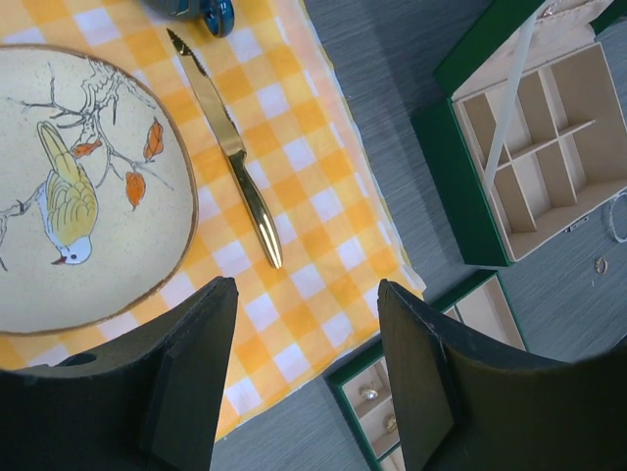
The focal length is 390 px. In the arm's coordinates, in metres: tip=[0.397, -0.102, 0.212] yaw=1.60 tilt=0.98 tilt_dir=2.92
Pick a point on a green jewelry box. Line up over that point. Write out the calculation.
Green jewelry box: at (562, 162)
Where the gripper would land: (232, 272)
Gap right in the picture ≈ 0.368 m
Gap up in the picture ≈ 0.120 m
Picture right, in the arm's axes = (cos(yaw), sin(yaw)) = (cos(1.60), sin(1.60)) = (-0.029, 1.000)
Picture up, in the arm's axes = (-sin(yaw), cos(yaw)) = (-1.000, -0.029)
Move = gap right × picture right + gap up × picture up = 0.368 × (-0.029, 1.000) + 0.120 × (-1.000, -0.029) = (-0.131, 0.365) m
New position = tip + move = (0.397, -0.102) + (-0.131, 0.365) = (0.266, 0.263) m
Distance to move = √((-0.131)² + 0.365²) = 0.388 m
Lined up already (within 0.02 m)? 0.388 ≥ 0.02, so no
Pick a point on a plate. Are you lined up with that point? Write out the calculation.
Plate: at (99, 200)
Where the gripper would land: (232, 272)
Gap right in the picture ≈ -0.100 m
Gap up in the picture ≈ 0.055 m
Picture right, in the arm's axes = (cos(yaw), sin(yaw)) = (cos(1.60), sin(1.60)) = (-0.029, 1.000)
Picture up, in the arm's axes = (-sin(yaw), cos(yaw)) = (-1.000, -0.029)
Move = gap right × picture right + gap up × picture up = -0.100 × (-0.029, 1.000) + 0.055 × (-1.000, -0.029) = (-0.052, -0.102) m
New position = tip + move = (0.397, -0.102) + (-0.052, -0.102) = (0.345, -0.204) m
Distance to move = √((-0.052)² + (-0.102)²) = 0.114 m
Lined up (within 0.02 m)? 0.114 ≥ 0.02, so no
